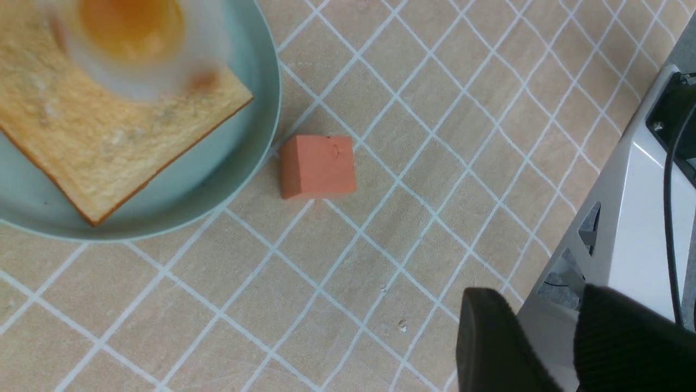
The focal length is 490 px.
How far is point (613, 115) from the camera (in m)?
0.454
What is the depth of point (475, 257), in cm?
37.0
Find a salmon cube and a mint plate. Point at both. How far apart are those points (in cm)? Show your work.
Salmon cube: pixel (318, 165), depth: about 28.9 cm
Mint plate: pixel (261, 136), depth: about 29.5 cm
Gap in the image plane: about 3.9 cm
Depth gap = 29.5 - 28.9 = 0.6 cm
Straight-line distance = sqrt(gap in the image plane^2 + depth gap^2) = sqrt(3.9^2 + 0.6^2) = 3.9 cm
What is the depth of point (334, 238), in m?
0.324
